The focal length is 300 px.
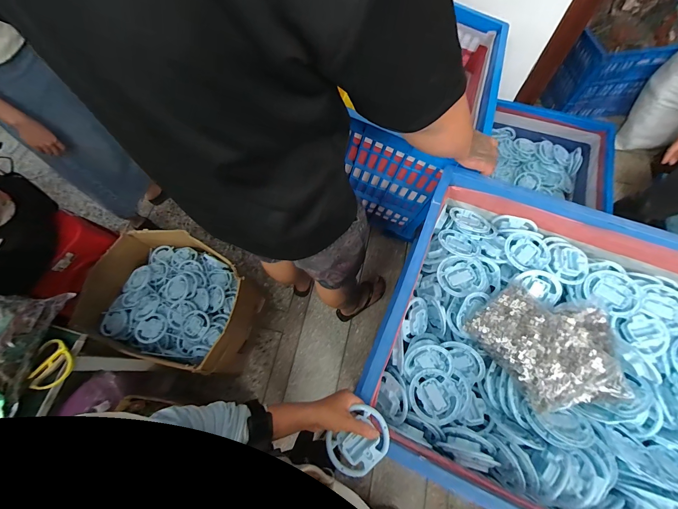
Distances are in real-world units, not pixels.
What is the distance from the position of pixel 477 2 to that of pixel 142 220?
5.635ft

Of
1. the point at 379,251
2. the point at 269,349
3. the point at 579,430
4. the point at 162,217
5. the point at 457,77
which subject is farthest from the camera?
the point at 162,217

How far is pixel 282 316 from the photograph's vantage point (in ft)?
4.571

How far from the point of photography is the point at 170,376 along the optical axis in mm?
1137

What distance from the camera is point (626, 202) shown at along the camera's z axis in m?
1.126

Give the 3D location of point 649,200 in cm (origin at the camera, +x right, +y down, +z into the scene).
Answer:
(109.8, -19.2, 105.0)

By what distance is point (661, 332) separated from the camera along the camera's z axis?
0.605 metres

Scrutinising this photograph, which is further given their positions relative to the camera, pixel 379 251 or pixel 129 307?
pixel 379 251

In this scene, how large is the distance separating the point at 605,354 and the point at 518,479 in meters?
0.288

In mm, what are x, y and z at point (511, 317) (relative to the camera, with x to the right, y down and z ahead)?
(358, 131, 615)

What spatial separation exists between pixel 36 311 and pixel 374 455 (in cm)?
74.5

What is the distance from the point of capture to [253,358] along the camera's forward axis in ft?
4.322

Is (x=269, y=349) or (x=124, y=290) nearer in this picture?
(x=124, y=290)

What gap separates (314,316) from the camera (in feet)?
4.547

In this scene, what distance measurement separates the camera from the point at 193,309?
40.75 inches

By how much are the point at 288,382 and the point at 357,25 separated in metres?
1.299

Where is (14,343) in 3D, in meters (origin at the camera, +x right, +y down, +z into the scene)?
(-0.655, 0.180, 0.600)

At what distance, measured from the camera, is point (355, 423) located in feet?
1.564

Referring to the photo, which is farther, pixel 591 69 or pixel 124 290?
pixel 591 69

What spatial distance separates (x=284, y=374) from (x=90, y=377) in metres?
0.690

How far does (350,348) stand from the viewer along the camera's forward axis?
1.334 metres

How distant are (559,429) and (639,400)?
0.538ft

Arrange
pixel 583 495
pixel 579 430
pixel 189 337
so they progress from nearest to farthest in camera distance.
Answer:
pixel 583 495 → pixel 579 430 → pixel 189 337
